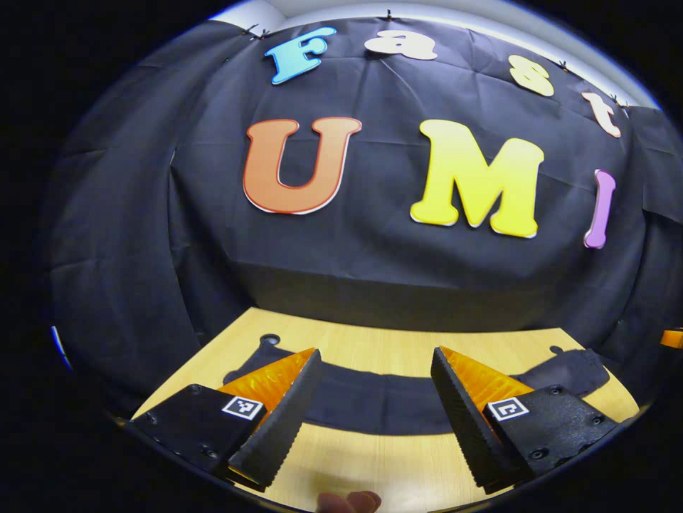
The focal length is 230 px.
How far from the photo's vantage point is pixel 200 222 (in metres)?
0.62

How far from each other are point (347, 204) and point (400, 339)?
421 millimetres

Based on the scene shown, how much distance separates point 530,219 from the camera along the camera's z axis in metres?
0.43

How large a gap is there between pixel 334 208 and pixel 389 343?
41.1cm

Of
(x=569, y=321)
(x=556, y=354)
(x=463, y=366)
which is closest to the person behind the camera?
(x=463, y=366)

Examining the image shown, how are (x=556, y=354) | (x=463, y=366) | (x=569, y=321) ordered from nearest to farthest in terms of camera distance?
(x=463, y=366) < (x=556, y=354) < (x=569, y=321)

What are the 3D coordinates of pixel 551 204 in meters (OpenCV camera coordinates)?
(0.549, -0.168, 0.401)

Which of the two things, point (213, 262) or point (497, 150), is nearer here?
point (497, 150)

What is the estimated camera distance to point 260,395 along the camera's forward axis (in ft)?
0.27

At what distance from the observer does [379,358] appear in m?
0.48

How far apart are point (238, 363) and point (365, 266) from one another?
0.40 meters

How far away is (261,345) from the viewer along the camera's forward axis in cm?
46.8

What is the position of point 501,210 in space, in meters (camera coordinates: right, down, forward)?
(0.385, -0.133, 0.448)

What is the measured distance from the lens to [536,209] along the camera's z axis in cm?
42.1

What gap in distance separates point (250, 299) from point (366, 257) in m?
0.43

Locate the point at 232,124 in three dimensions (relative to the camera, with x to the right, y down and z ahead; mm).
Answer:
(-354, -443, 522)

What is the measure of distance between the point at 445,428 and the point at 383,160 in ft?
2.09

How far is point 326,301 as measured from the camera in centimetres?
62.9

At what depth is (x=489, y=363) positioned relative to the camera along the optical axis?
1.356 feet

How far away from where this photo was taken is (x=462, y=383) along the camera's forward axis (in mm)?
84

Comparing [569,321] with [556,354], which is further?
[569,321]

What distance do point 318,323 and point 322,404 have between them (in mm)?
323

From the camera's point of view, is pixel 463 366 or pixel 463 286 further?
pixel 463 286
